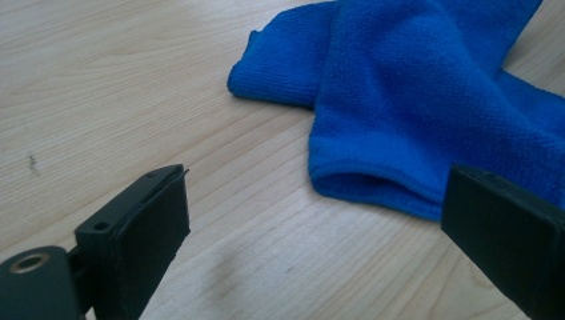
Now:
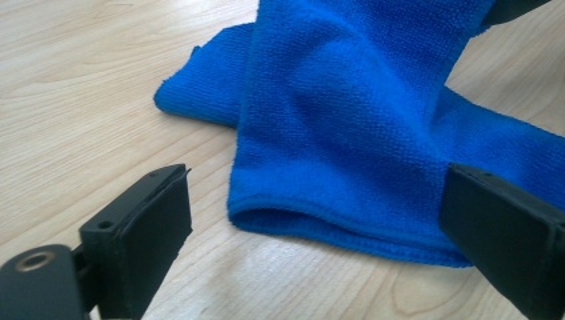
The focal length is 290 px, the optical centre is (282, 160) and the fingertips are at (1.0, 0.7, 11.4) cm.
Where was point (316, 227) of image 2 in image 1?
[394, 195]
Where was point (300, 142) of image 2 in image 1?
[378, 113]
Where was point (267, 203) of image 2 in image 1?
[354, 168]
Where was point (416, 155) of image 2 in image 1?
[504, 125]
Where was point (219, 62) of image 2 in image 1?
[283, 43]
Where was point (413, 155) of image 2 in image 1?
[501, 125]
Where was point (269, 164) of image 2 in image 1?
[347, 134]
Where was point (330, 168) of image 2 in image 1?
[406, 140]
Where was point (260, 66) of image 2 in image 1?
[348, 36]
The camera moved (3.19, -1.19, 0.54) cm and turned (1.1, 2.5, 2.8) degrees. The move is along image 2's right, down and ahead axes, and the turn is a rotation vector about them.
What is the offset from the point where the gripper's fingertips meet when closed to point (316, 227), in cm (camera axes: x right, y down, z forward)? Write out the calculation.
In image 1: (394, 195)
Lens distortion: small
With the camera's turn undone = (394, 195) rotated by (-1.1, -2.5, -2.8) degrees = (382, 195)
Disparity in x = 382 - 316 = 66 px
Pixels from centre = 382 - 282 = 100 px
Depth = (focal length * move right - pixels from centre * move ahead) / disparity = (290 * 3.19 - 100 * 0.54) / 66 = (925.1 - 54) / 66 = 871.1 / 66 = 13.2 cm
Right of the camera = (x - centre x) * depth / focal length = (316 - 282) * 13.2 / 290 = 1.5 cm
Down from the camera = (y - centre y) * depth / focal length = (227 - 160) * 13.2 / 290 = 3.0 cm
Offset = (right, down, depth) - fingertips = (1.5, 3.0, 13.2) - (1.0, 0.7, 11.4) = (0.5, 2.3, 1.8) cm
Between the fingers? no
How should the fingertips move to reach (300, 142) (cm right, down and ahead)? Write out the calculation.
In image 1: (378, 113)
Lens distortion: small
With the camera's turn undone = (378, 113) rotated by (-1.1, -2.5, -2.8) degrees = (362, 115)
Disparity in x = 362 - 300 = 62 px
Pixels from centre = 362 - 282 = 80 px
Depth = (focal length * move right - pixels from centre * move ahead) / disparity = (290 * 3.19 - 80 * 0.54) / 62 = (925.1 - 43.2) / 62 = 881.9 / 62 = 14.2 cm
Right of the camera = (x - centre x) * depth / focal length = (300 - 282) * 14.2 / 290 = 0.9 cm
Down from the camera = (y - centre y) * depth / focal length = (142 - 160) * 14.2 / 290 = -0.9 cm
Offset = (right, down, depth) - fingertips = (0.9, -0.9, 14.2) - (1.0, 0.7, 11.4) = (-0.1, -1.6, 2.8) cm
Between the fingers? no
